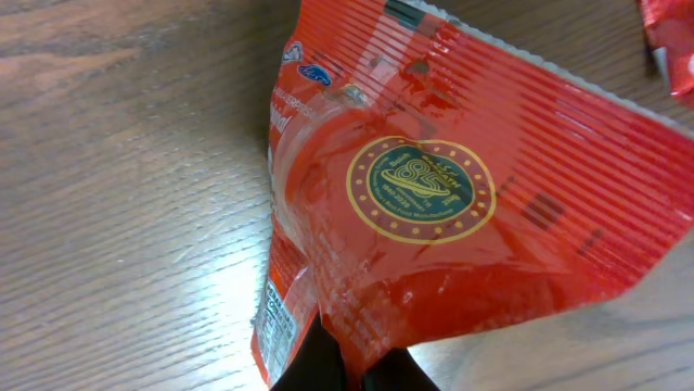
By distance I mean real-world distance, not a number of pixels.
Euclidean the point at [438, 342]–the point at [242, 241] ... 11.4 centimeters
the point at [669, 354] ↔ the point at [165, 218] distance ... 28.5 centimeters
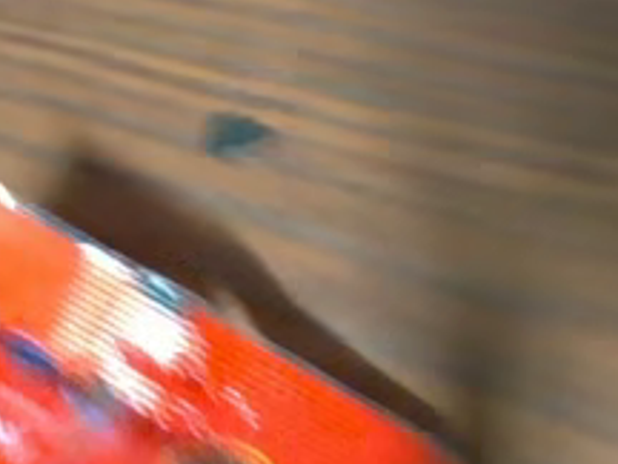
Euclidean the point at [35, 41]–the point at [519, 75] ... 11.5 centimeters
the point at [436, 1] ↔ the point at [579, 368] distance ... 8.8 centimeters
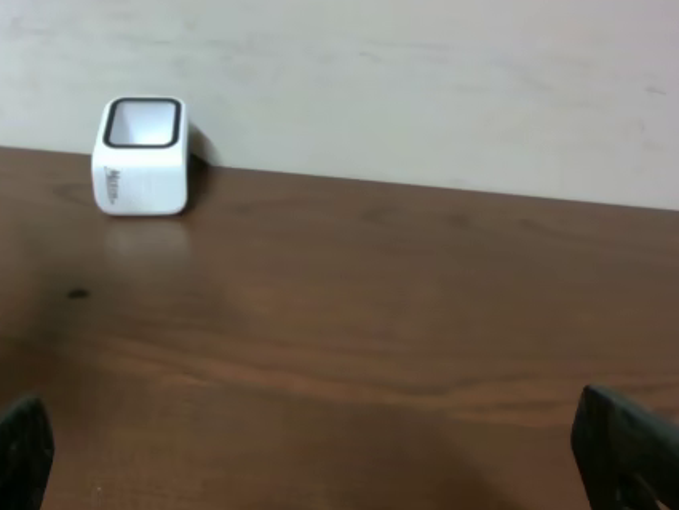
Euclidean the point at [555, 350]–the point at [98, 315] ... 32.6 centimeters
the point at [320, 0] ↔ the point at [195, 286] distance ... 30.7 centimeters
